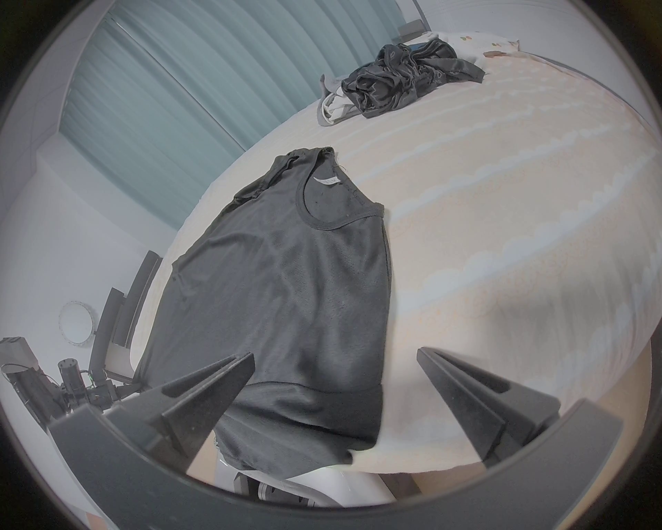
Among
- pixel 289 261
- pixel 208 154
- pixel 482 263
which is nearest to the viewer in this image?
pixel 482 263

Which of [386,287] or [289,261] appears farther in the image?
[289,261]

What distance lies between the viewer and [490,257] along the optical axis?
0.088 m

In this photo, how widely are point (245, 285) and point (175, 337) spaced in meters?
0.226

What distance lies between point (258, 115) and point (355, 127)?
56.79 inches

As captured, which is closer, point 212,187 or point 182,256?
point 182,256

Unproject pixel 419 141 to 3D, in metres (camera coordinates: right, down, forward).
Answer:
(0.108, -0.150, 0.176)

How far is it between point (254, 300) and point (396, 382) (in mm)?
153

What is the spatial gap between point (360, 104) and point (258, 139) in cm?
147.6

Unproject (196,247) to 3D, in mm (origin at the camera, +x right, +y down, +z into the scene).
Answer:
(-360, -47, 410)

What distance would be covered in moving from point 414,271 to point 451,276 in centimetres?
2.4

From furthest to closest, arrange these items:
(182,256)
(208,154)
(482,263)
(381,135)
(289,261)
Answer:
(208,154)
(182,256)
(381,135)
(289,261)
(482,263)

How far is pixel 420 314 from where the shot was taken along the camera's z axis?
0.097 m

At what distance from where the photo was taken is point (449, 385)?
2.23 inches

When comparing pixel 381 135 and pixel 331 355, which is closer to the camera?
pixel 331 355

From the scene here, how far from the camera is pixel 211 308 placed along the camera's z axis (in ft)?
0.738

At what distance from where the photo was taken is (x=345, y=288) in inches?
5.10

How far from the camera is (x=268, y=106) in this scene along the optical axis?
3.585ft

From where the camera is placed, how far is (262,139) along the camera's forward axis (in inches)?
37.82

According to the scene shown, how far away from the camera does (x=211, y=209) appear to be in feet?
1.919

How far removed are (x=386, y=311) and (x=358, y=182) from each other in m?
0.149

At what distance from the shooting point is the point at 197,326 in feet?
0.734

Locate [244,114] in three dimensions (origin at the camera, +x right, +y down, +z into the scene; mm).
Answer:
(-709, -1243, 1110)
